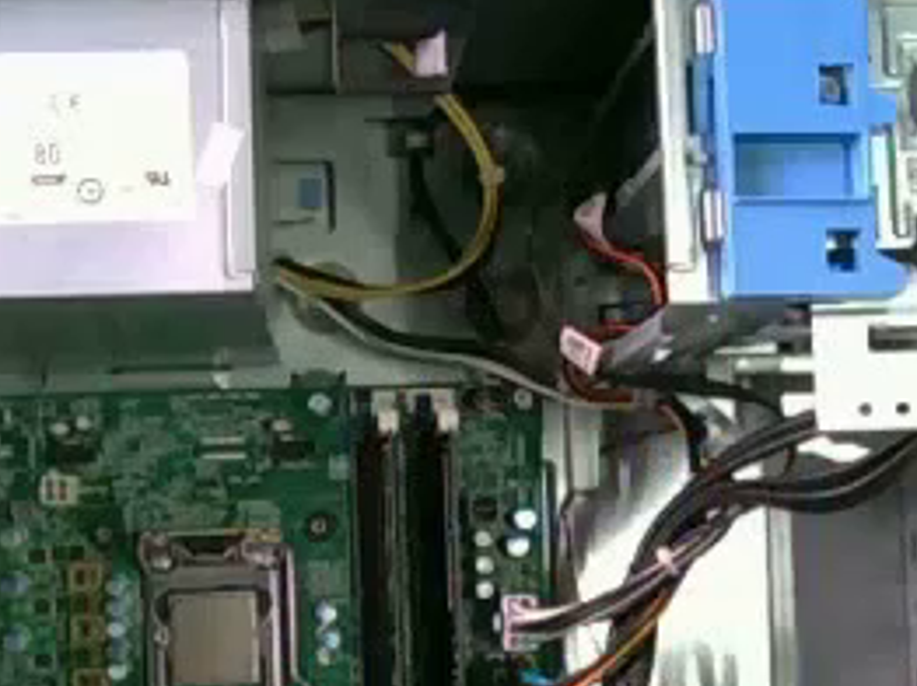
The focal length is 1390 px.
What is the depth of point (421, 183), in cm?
48.9
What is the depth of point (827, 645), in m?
0.512
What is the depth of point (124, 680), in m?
0.481
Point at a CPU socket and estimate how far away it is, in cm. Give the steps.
Location: (218, 589)
Edges: (147, 630), (294, 620)
Size in pixels = √((294 − 147)² + (630 − 620)²) = 147 px
Actual size ≈ 5.1 cm
Depth = focal length × actual size ÷ size in pixels = 1390 × 5.1 ÷ 147 = 48.2 cm
